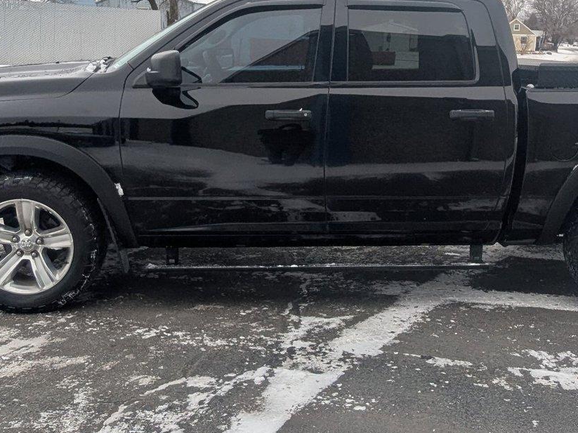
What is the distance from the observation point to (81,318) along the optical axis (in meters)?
4.15

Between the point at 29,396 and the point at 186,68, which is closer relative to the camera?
the point at 29,396

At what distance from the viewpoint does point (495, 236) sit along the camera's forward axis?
412 cm

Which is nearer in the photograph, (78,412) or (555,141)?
(78,412)

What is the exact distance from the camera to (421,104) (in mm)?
3864

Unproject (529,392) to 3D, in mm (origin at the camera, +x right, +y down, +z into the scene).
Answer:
(1129, 824, 3163)

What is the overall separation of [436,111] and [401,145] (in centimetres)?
28

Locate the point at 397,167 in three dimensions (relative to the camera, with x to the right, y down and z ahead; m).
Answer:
(0.63, -0.29, 3.94)

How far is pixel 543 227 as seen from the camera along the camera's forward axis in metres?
4.02

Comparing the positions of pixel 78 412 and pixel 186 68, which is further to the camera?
pixel 186 68

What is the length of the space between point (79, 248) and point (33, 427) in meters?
1.28

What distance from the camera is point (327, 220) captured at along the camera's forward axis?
405cm

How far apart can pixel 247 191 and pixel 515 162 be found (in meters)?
1.59

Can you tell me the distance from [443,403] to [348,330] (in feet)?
2.91

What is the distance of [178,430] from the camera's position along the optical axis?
2968 mm

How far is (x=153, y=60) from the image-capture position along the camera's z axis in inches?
149

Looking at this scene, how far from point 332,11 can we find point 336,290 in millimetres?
1791

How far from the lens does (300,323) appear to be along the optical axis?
3.99 metres

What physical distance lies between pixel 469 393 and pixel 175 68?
88.7 inches

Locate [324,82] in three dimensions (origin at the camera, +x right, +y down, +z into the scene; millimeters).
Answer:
(205, -779, 3907)

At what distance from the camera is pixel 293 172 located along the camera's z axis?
395cm
